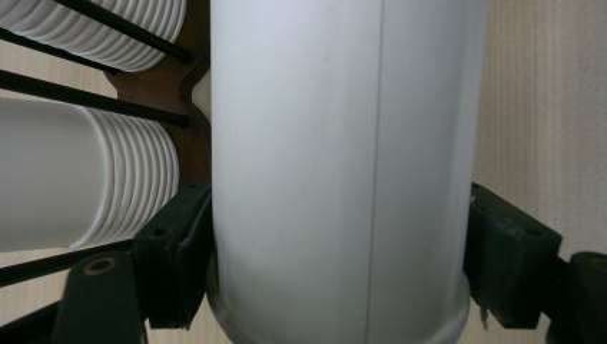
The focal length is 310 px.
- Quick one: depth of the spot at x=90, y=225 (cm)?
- Around 14 centimeters.
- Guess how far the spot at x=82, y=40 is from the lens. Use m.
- That's 0.15 meters.
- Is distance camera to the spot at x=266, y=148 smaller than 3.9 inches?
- Yep.
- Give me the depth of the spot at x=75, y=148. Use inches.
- Its depth is about 5 inches.
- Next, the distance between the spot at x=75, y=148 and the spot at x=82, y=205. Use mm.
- ~25 millimeters
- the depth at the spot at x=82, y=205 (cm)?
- The spot at x=82, y=205 sits about 13 centimeters away.
